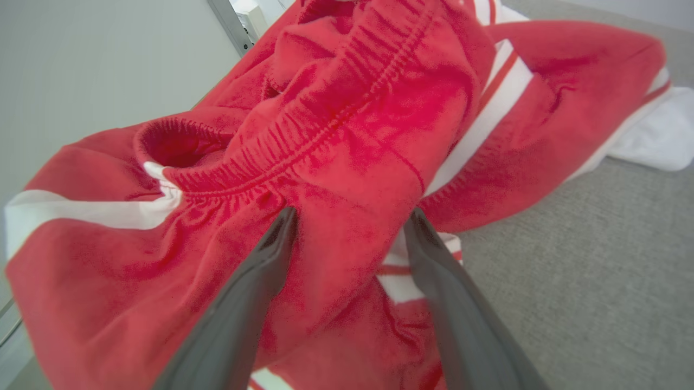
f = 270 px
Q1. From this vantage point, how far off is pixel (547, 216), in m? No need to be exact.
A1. 0.12 metres

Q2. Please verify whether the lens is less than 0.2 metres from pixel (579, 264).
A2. yes

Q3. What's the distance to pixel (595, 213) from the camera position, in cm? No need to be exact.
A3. 12 centimetres

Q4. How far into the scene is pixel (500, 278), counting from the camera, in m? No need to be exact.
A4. 0.11 metres

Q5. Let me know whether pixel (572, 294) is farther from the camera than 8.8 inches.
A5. no

